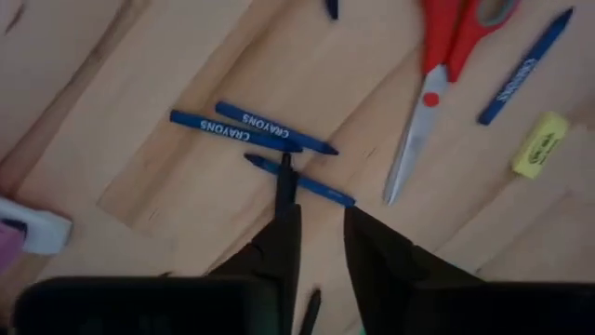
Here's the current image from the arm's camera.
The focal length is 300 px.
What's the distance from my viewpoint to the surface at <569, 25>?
Around 8.0 in.
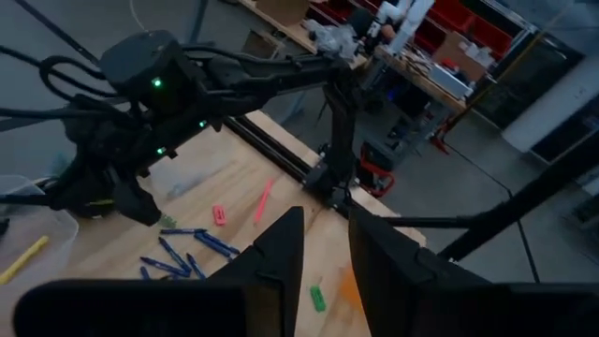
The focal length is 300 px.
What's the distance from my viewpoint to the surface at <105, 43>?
Around 95.1 in.
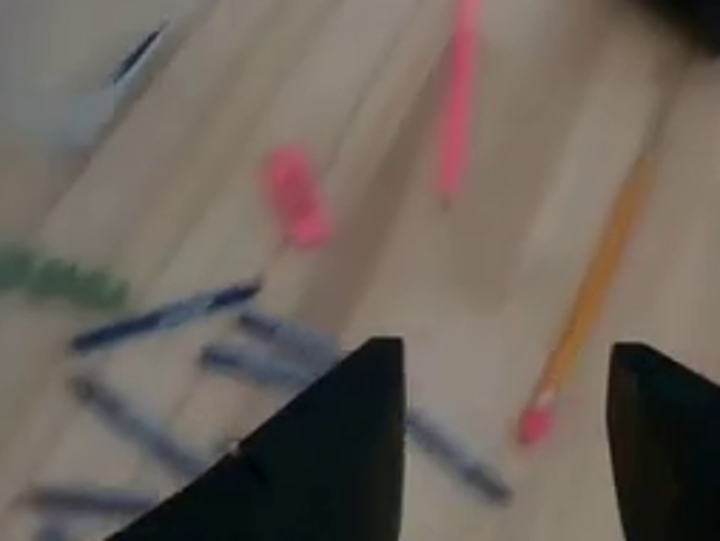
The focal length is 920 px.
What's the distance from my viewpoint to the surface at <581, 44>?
Around 22.0 in.
